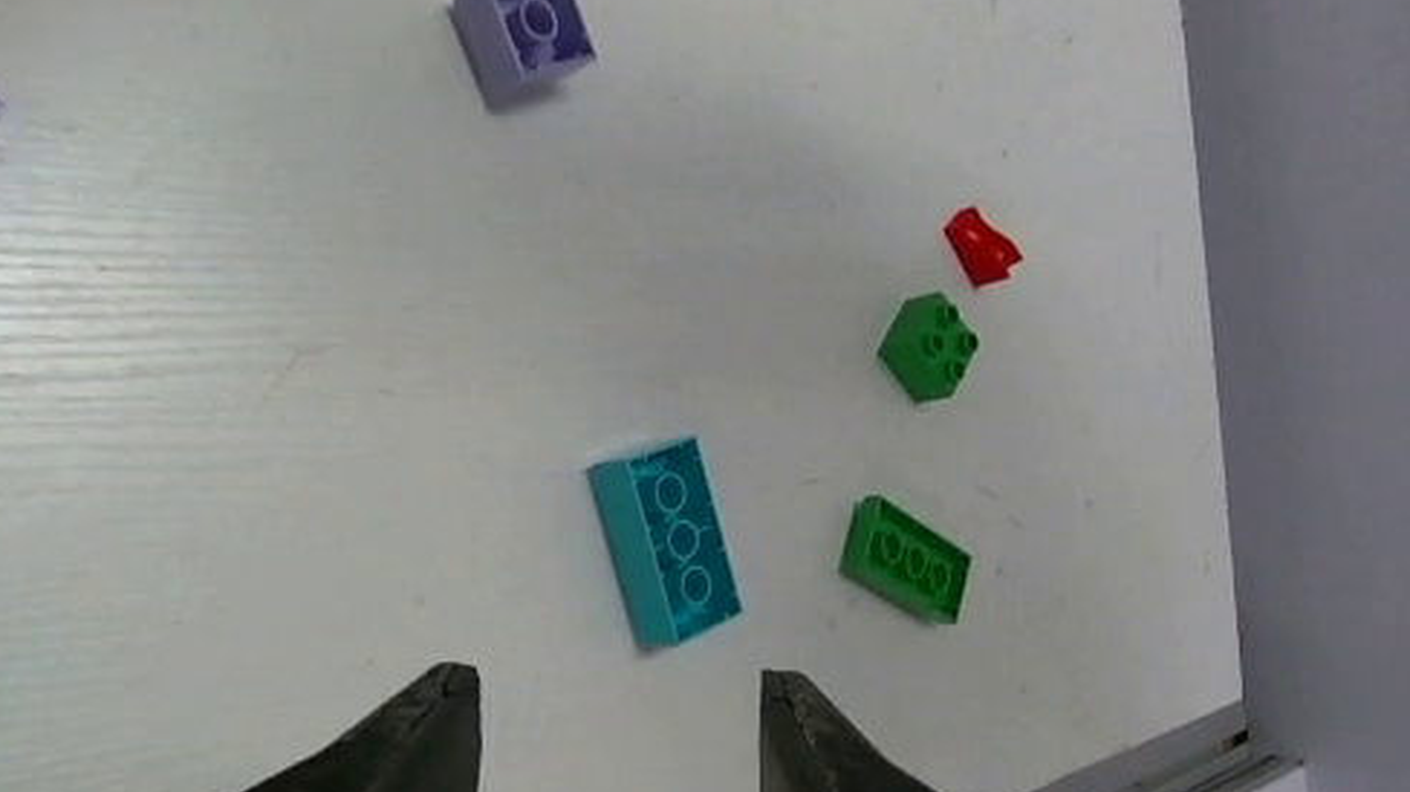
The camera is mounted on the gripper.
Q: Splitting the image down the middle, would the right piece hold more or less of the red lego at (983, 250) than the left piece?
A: more
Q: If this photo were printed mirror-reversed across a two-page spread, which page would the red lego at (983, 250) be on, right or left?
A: left
